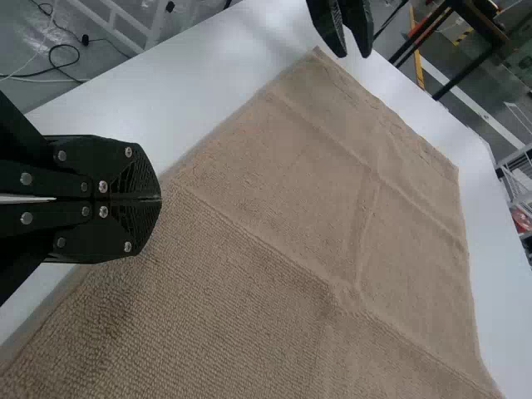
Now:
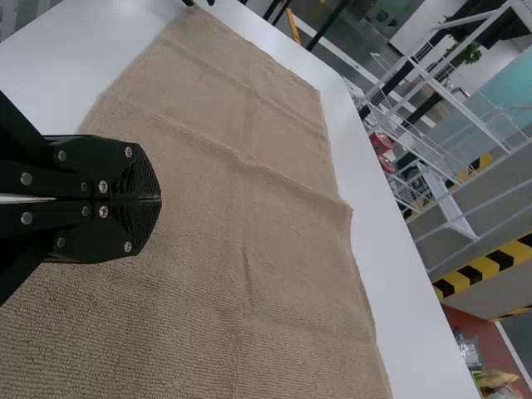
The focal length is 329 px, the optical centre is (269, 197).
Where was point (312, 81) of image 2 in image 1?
[448, 151]
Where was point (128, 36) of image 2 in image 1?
[224, 89]
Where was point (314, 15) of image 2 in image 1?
[443, 56]
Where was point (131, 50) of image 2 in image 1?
[222, 108]
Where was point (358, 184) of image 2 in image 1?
[508, 331]
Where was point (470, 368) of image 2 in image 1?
out of view
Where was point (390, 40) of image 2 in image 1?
[531, 89]
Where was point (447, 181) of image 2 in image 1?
out of view
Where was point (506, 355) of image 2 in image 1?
out of view
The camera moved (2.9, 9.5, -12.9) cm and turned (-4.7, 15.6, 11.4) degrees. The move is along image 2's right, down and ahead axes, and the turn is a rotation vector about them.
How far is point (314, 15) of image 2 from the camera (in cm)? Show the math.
Same point in image 1: (443, 56)
Lens distortion: small
Without the rotation = (443, 56) rotated by (4.7, -15.6, -11.4) degrees = (315, 15)
Disparity in x = 315 - 314 = 1 px, too small to triangulate
Depth by eye ≈ 599.5 cm
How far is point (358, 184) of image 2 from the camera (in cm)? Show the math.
Same point in image 1: (508, 331)
Lens distortion: small
Without the rotation = (508, 331) rotated by (4.7, -15.6, -11.4) degrees = (403, 251)
Disparity in y = 251 - 184 = 67 px
Pixels from centre = 251 - 197 = 54 px
Depth = (focal length * move down - pixels from centre * move ahead) / disparity = (329 * 9.5 - 54 * (-12.9)) / 67 = (3125.5 - (-696.6)) / 67 = 3822.1 / 67 = 57.0 cm
